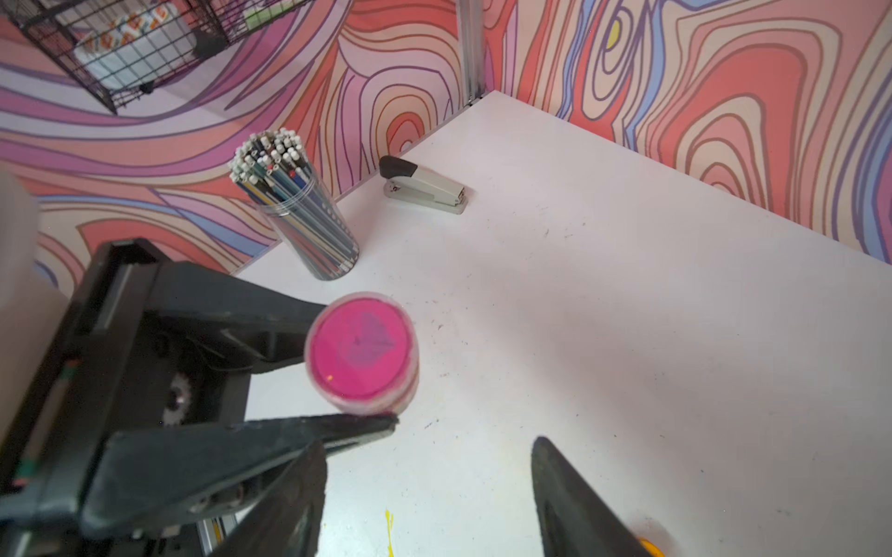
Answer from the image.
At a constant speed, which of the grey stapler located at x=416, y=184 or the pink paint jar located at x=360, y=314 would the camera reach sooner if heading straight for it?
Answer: the pink paint jar
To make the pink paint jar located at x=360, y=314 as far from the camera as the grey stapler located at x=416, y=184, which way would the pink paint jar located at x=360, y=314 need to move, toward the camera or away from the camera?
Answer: away from the camera
